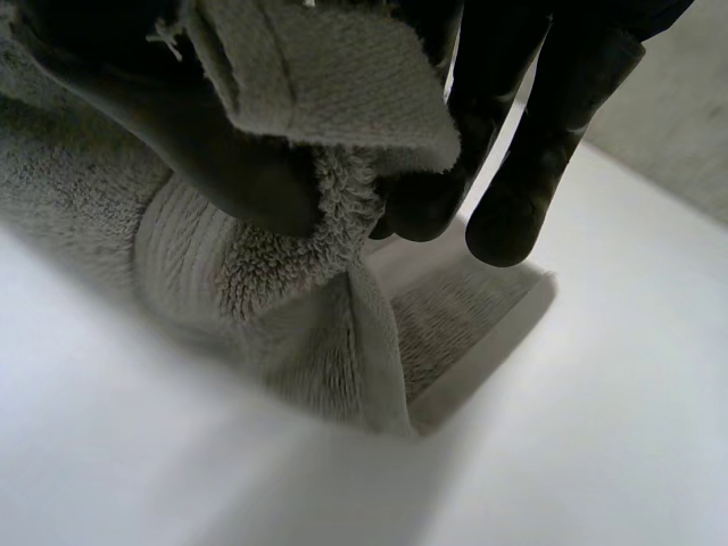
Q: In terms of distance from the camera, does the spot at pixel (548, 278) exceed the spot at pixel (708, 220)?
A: No
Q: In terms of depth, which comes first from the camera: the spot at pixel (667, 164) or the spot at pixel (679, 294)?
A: The spot at pixel (679, 294)
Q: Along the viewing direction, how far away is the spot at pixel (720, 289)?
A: Around 42.9 cm
